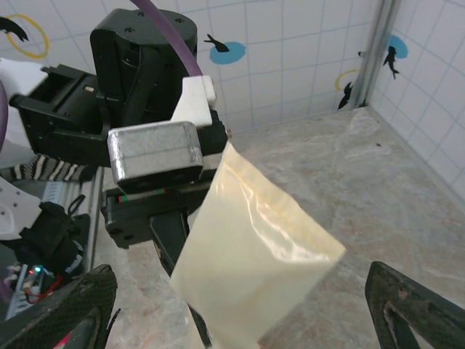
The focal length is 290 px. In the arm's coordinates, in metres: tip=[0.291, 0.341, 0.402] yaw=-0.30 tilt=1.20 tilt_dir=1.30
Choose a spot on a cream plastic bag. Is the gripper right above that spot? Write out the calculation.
Cream plastic bag: at (254, 254)
Going straight down, the gripper lands at: (241, 278)
Offset right in the picture ≈ 0.005 m
Offset up in the picture ≈ 0.003 m
Picture right, in the arm's axes = (cos(yaw), sin(yaw)) = (cos(-0.30), sin(-0.30)) = (0.955, -0.296)
Picture up, in the arm's axes = (-sin(yaw), cos(yaw)) = (0.296, 0.955)
Move = offset right × picture right + offset up × picture up = 0.005 × (0.955, -0.296) + 0.003 × (0.296, 0.955) = (0.006, 0.001) m
Goal = tip + move = (0.291, 0.341) + (0.006, 0.001) = (0.297, 0.342) m
Distance to move = √(0.006² + 0.001²) = 0.006 m
Lined up (within 0.02 m)? 0.006 < 0.02, so yes
